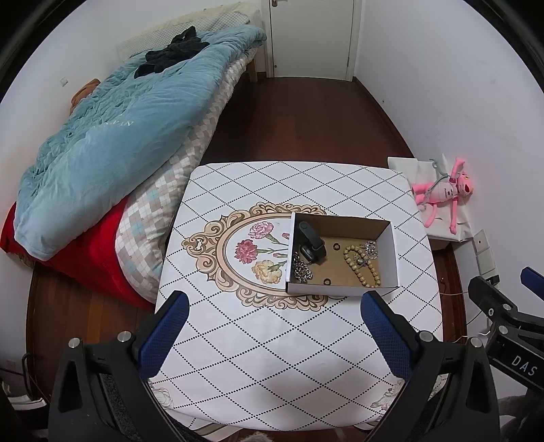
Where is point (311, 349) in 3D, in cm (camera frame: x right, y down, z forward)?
(6.2, 19.1, 29.3)

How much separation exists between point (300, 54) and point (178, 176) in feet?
6.515

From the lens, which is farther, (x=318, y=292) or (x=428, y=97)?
(x=428, y=97)

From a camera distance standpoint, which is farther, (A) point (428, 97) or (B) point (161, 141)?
(A) point (428, 97)

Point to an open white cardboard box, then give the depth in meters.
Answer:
(343,291), 0.301 meters

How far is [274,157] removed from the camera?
114.5cm

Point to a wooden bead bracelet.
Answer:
(362,269)

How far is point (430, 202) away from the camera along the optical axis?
0.712m

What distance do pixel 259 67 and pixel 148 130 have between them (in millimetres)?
1941

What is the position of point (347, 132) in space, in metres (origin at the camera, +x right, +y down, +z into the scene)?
(0.513, -0.682, 1.258)

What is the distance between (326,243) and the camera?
0.381 meters

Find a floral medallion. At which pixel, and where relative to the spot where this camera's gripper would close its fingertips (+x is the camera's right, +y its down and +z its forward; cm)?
(245, 252), offset (-5.1, 0.5, 25.1)

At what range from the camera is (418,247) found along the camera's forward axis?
0.365m

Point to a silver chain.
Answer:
(301, 270)

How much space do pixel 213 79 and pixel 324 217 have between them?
0.710 metres

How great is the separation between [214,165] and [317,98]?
1.525 m

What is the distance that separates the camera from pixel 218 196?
0.450 metres

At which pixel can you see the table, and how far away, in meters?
(272,357), 0.289 meters

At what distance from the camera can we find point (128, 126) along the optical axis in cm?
37.4

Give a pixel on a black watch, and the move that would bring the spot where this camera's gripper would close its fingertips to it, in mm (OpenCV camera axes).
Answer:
(311, 241), offset (62, -17, 201)

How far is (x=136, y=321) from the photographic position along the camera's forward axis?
713 mm

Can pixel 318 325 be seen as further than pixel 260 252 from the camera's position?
No

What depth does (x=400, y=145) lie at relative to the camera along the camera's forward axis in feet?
3.678
